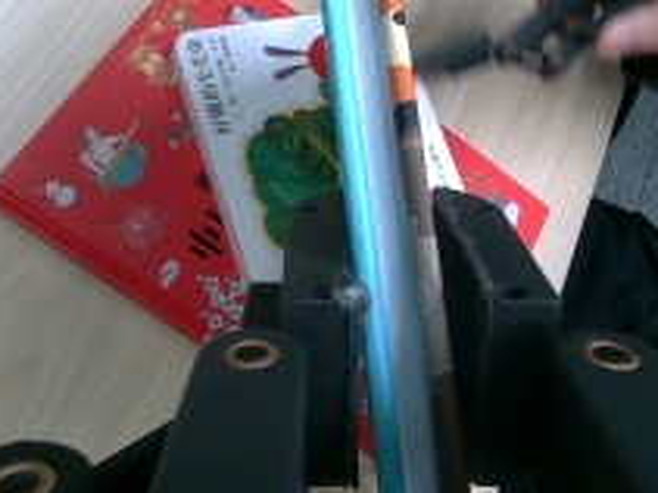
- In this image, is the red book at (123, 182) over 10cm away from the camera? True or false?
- true
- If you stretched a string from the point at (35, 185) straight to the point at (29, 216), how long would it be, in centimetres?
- roughly 1.4cm
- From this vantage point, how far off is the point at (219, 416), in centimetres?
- roughly 6.3cm
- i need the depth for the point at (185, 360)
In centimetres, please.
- roughly 31.5cm
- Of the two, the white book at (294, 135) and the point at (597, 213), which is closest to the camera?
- the white book at (294, 135)
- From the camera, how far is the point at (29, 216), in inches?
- roughly 11.5in
